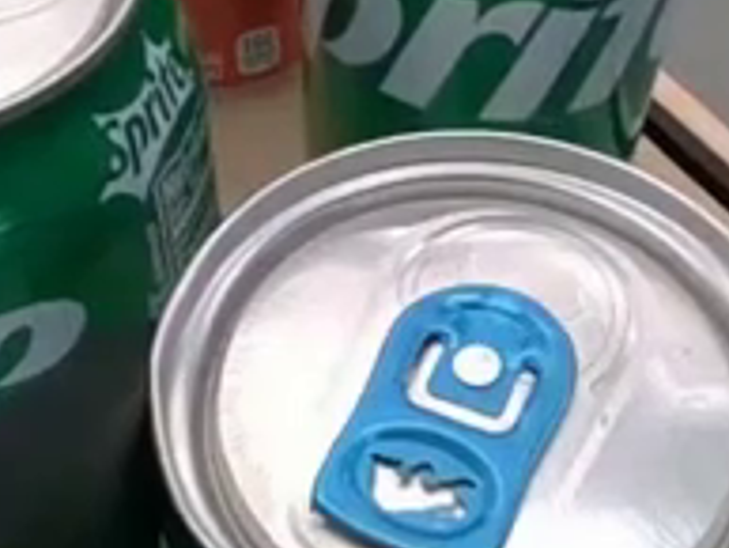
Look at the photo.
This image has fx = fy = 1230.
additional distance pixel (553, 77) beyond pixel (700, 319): 3.5 inches
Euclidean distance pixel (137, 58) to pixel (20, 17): 0.6 inches
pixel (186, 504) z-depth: 3.5 inches
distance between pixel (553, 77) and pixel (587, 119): 0.6 inches
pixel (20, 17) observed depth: 5.5 inches
